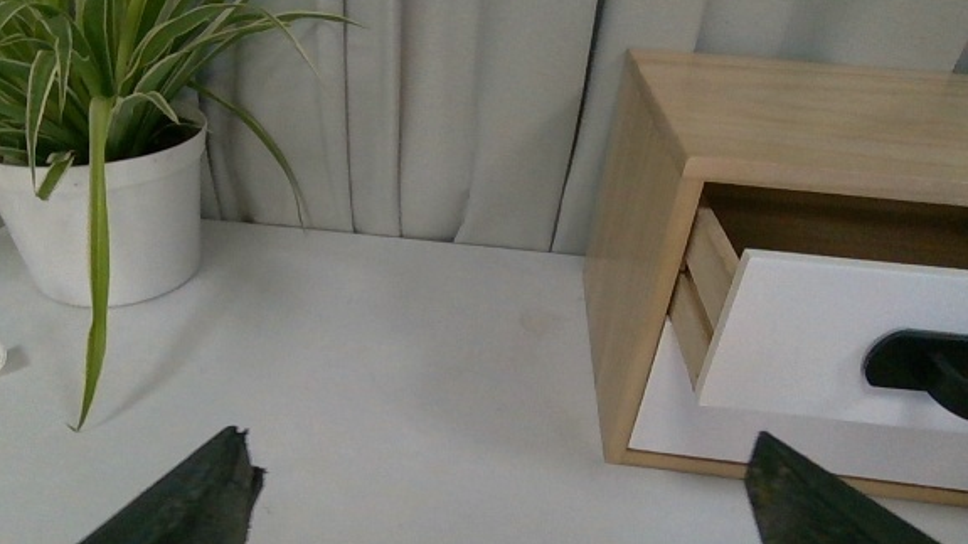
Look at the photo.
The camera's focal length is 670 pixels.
The handle at (906, 359) sideways from the fingers: how far, in centimeters? No need to be exact. Return JSON. Use signs: + is left.

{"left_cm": -19}

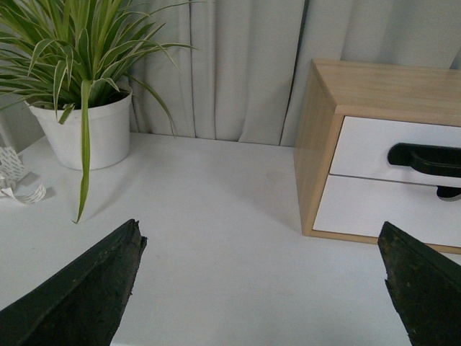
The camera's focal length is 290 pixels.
The handle at (433, 160) sideways from the fingers: how far, in centimeters? No need to be exact. Return JSON. Count left as positive.

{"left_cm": -22}

